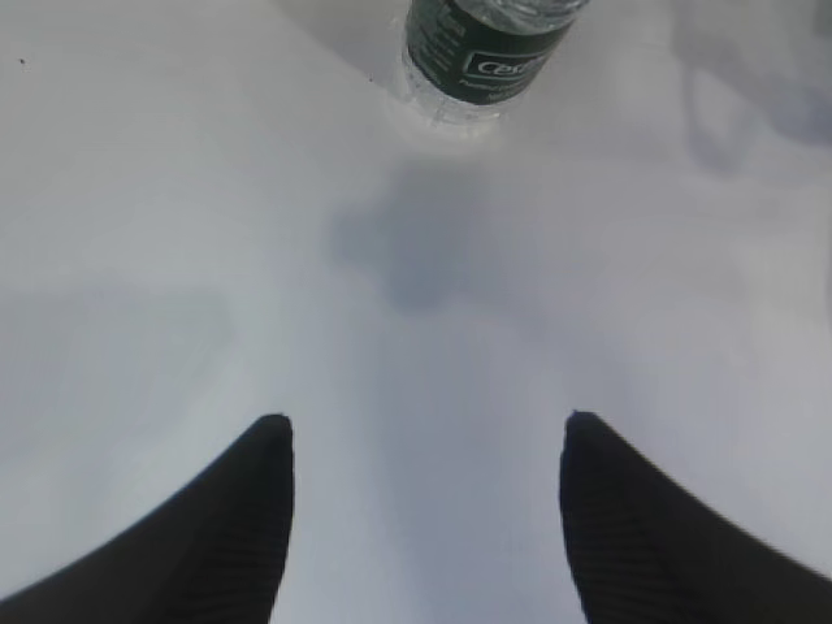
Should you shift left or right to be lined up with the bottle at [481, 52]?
right
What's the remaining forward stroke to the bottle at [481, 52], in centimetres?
roughly 11cm
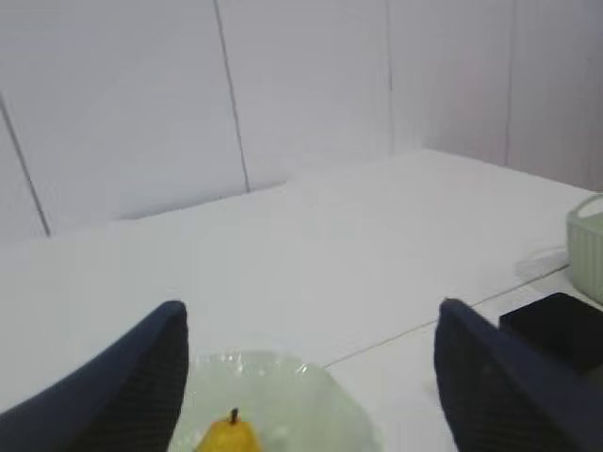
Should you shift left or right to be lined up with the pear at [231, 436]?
left
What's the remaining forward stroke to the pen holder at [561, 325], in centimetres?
roughly 21cm
